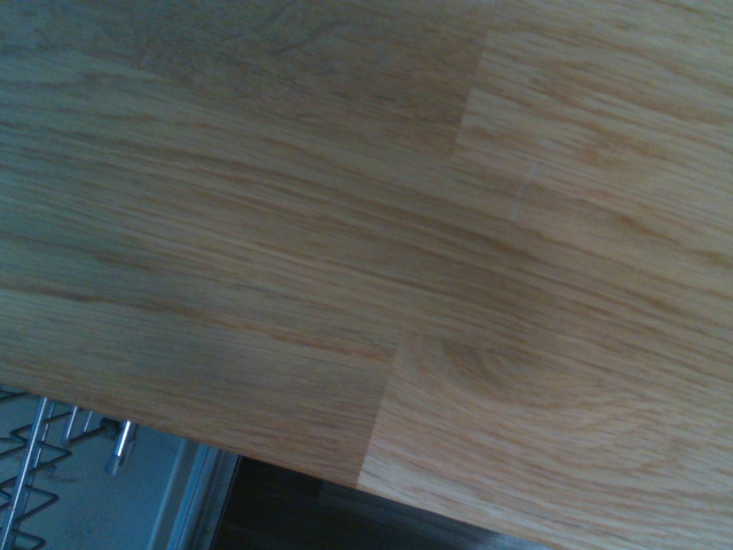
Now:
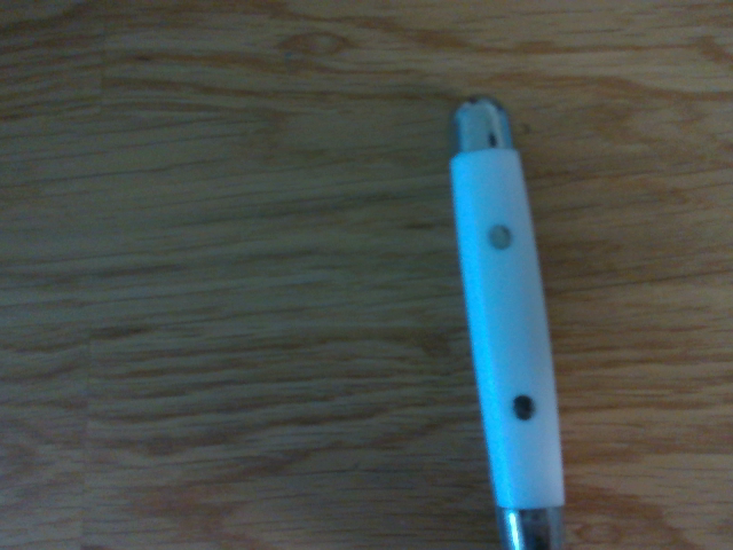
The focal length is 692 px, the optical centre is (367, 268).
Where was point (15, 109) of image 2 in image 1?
out of view
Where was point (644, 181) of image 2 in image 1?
out of view
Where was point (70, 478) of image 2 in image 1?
out of view
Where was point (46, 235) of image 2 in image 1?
out of view
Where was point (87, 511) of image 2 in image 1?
out of view
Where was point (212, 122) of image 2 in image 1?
out of view
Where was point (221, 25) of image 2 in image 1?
out of view
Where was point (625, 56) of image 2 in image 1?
out of view
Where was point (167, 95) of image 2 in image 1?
out of view
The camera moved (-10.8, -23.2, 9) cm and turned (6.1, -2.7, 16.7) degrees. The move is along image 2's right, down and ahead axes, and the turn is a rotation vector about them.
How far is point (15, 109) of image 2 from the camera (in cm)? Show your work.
Match in image 1: out of view, so can't triangulate
Estimated depth ≈ 16.7 cm
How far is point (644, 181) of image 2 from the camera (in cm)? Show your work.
Match in image 1: out of view, so can't triangulate
Estimated depth ≈ 15.4 cm
